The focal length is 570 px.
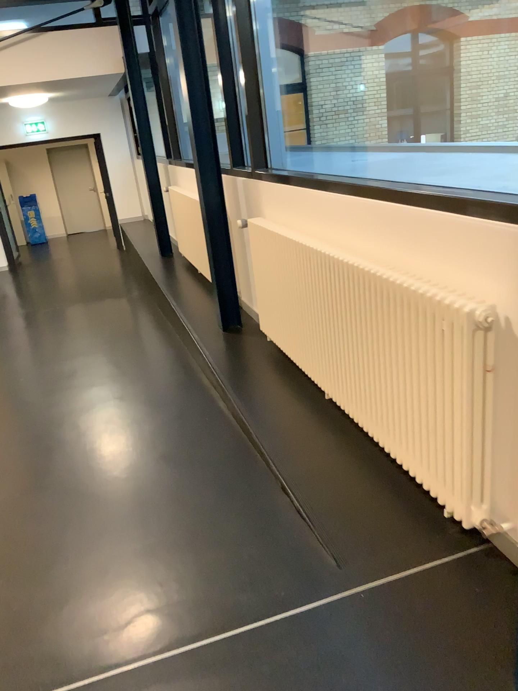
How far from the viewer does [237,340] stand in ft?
13.2

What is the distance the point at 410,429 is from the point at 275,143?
2305 mm

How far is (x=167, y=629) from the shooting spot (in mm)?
1739

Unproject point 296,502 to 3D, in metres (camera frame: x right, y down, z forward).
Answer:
(0.15, 0.64, 2.24)

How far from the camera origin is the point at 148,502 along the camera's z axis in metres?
2.44

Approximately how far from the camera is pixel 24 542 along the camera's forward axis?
2.29m

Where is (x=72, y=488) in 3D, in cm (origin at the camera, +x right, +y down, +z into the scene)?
(-85, 69, 265)

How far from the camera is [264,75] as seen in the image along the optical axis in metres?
3.62

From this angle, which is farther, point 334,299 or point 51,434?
point 51,434

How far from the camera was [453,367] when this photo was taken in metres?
1.75

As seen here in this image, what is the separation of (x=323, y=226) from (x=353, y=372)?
72cm

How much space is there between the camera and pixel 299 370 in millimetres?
3346

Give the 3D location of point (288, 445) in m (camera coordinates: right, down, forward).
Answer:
(0.14, 0.49, 2.64)

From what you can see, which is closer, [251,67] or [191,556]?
[191,556]

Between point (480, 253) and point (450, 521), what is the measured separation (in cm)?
95

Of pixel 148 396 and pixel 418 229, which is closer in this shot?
pixel 418 229

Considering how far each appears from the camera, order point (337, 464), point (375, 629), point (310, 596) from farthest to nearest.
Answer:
point (337, 464)
point (310, 596)
point (375, 629)

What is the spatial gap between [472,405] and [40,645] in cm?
149

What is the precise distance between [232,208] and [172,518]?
262cm

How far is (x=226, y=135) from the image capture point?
4.14 meters

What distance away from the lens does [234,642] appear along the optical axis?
1.66 meters

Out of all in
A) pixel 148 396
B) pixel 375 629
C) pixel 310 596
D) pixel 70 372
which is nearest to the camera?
pixel 375 629

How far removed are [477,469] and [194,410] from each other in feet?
6.25
